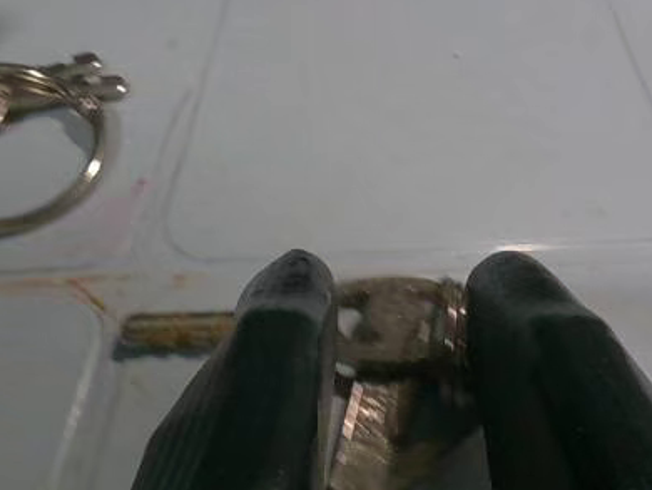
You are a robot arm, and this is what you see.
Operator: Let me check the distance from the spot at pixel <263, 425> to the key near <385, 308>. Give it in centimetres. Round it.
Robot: It comes to 6 centimetres.
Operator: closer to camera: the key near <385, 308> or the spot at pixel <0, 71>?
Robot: The key near <385, 308> is in front.
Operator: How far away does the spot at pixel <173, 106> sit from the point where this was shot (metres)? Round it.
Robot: That's 0.15 metres.
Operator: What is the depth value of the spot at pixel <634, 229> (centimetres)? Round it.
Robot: Approximately 13 centimetres.
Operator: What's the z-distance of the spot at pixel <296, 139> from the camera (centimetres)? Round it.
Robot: The camera is 14 centimetres from the spot at pixel <296, 139>.
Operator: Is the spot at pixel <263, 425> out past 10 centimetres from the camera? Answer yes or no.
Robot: No.
